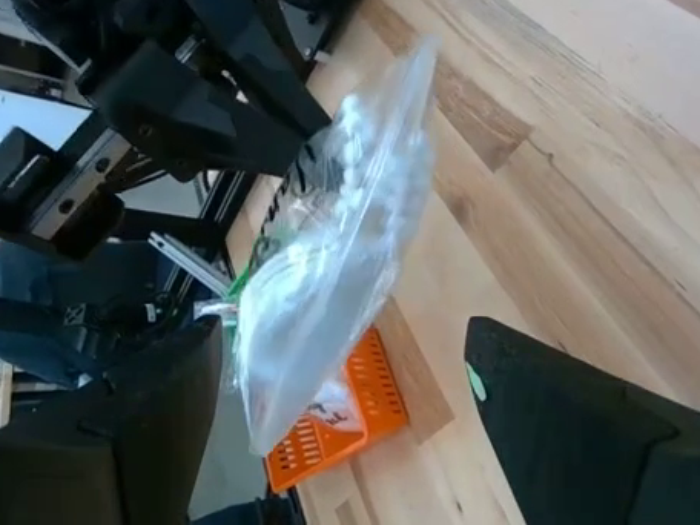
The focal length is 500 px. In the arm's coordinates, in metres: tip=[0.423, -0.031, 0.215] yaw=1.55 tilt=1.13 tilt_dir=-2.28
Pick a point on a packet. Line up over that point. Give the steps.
Packet: pixel (343, 235)
Where the gripper would land: (346, 335)
Gap right in the picture: about 0.011 m
Gap up in the picture: about 0.018 m
Picture right, in the arm's axes = (cos(yaw), sin(yaw)) = (cos(1.55), sin(1.55)) = (0.021, 1.000)
Picture up, in the arm's axes = (-sin(yaw), cos(yaw)) = (-1.000, 0.021)
Move = gap right * picture right + gap up * picture up = 0.011 * (0.021, 1.000) + 0.018 * (-1.000, 0.021) = (-0.018, 0.011) m
Target = tip + move = (0.423, -0.031) + (-0.018, 0.011) = (0.405, -0.020) m
Distance to move = sqrt((-0.018)^2 + 0.011^2) = 0.021 m
Already lined up (within 0.02 m)? 0.021 >= 0.02, so no
